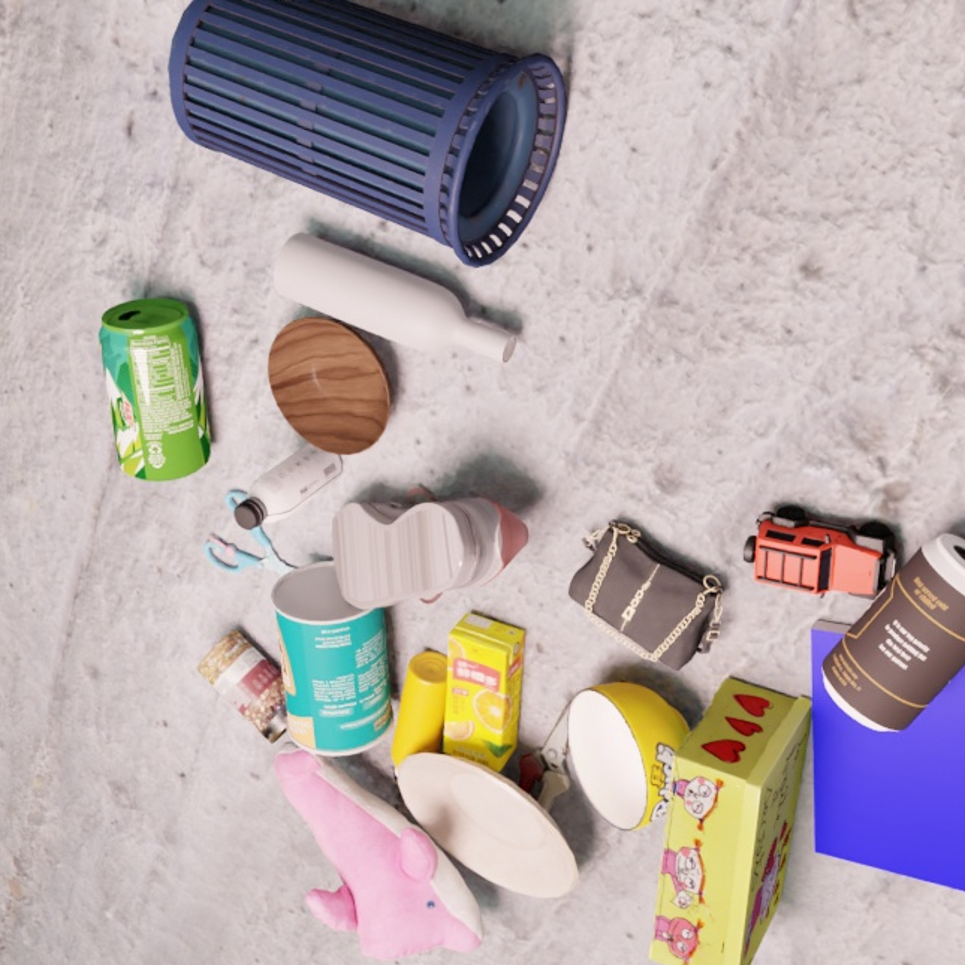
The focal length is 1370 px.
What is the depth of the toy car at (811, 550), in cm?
95.8
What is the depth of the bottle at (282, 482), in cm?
115.1
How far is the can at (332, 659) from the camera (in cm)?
123.1
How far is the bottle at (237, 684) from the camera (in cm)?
134.5
